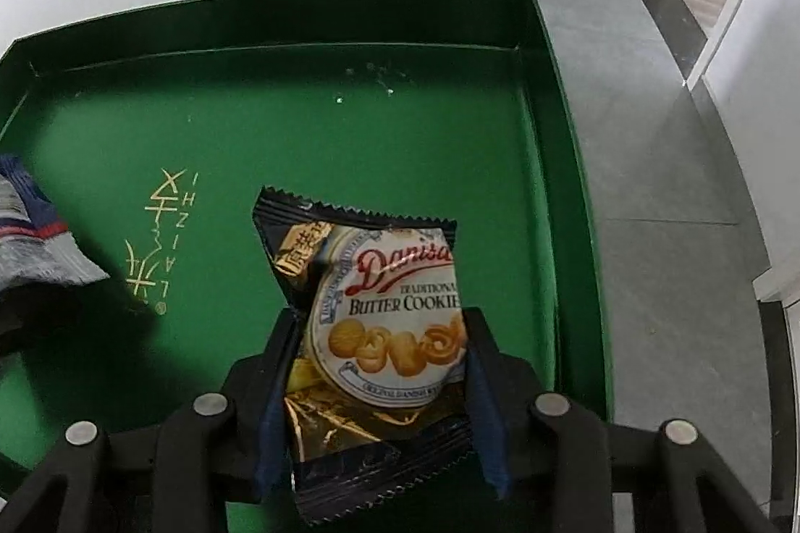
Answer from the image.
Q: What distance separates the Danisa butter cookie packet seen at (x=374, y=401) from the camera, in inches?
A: Around 3.5 in
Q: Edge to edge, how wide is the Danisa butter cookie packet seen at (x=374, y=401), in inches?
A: Around 1.5 in
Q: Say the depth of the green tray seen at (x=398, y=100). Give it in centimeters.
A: Around 18.1 cm
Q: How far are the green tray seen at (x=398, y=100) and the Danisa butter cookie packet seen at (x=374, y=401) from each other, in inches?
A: Around 4.9 in
